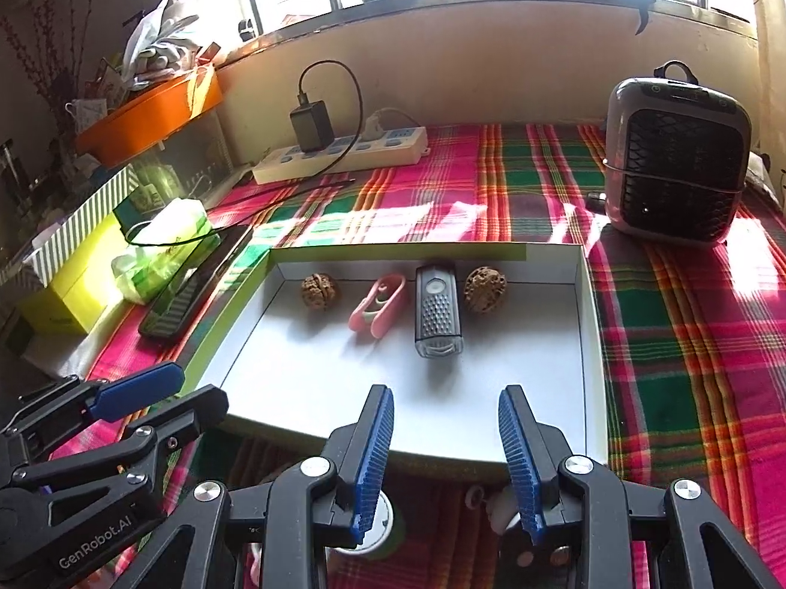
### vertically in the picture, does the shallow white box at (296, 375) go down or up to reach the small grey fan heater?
Up

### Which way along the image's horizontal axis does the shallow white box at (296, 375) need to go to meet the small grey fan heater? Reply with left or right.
Right

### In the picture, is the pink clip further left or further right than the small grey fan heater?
Left

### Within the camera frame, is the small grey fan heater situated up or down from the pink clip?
Up

